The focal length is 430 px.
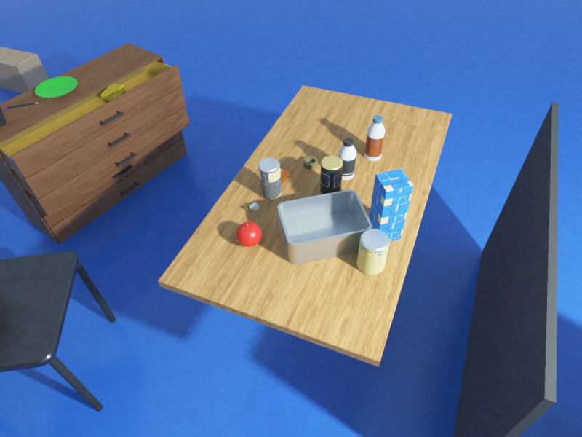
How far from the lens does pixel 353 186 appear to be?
1400 mm

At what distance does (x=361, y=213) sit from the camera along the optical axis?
122.1 cm

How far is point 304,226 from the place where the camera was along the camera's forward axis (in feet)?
4.22

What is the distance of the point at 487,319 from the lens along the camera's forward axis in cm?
154.7

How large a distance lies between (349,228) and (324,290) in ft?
0.75

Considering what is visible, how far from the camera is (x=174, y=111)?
2327 millimetres

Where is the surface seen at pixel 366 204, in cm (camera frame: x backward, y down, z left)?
(-134.5, -4.4, -23.3)

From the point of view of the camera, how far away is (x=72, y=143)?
191.3 centimetres

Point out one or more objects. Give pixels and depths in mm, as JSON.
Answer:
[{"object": "bottle", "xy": [348, 159], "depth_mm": 1359}, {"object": "can", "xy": [270, 178], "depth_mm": 1300}, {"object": "bin", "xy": [321, 224], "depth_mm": 1289}, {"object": "box", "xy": [391, 202], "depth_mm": 1119}]

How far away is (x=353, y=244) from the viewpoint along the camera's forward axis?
1187 millimetres

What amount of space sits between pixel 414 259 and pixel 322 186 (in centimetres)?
94.9

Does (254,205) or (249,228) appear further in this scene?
(254,205)

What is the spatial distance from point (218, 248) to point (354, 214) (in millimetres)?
411

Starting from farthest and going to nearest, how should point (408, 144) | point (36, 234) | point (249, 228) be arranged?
point (36, 234)
point (408, 144)
point (249, 228)

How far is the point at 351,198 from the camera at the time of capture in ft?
4.20

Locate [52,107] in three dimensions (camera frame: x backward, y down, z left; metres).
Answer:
(-1.948, -0.497, 1.070)

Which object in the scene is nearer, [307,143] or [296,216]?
[296,216]

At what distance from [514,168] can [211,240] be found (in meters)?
2.01
